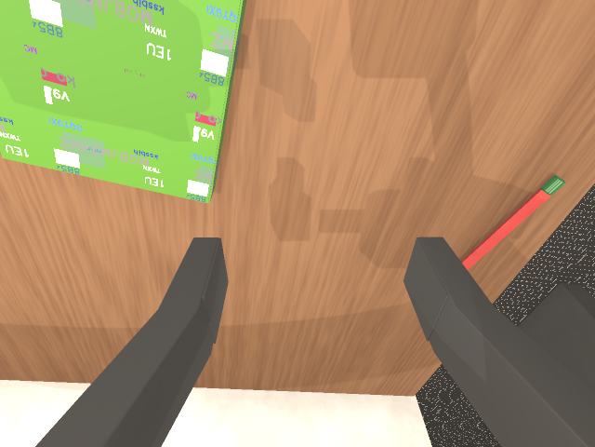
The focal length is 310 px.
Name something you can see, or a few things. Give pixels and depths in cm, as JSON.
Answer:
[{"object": "pencil", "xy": [514, 220], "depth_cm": 23.9}, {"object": "book", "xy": [120, 88], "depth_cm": 15.9}]

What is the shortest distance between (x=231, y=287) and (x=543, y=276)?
158.7cm

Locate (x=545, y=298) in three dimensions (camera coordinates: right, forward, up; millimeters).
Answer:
(1161, 1461, -351)

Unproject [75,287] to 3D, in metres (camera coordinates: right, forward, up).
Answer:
(-0.195, 0.275, -0.056)

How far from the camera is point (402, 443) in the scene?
397mm

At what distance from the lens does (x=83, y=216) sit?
230 mm

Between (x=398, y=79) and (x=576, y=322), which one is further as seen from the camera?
(x=576, y=322)

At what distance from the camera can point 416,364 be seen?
38.0cm

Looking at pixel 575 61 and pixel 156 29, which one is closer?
pixel 156 29

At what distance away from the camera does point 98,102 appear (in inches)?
6.39

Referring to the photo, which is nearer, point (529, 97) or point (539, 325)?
point (529, 97)

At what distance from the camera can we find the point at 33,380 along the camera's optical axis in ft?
1.202

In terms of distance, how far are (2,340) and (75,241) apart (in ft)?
0.590

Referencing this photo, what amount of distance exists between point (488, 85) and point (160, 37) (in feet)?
0.597

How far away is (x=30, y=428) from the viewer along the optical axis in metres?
0.344

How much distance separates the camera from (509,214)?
0.245 meters

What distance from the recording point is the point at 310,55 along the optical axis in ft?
0.563

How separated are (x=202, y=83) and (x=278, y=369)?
0.327 meters
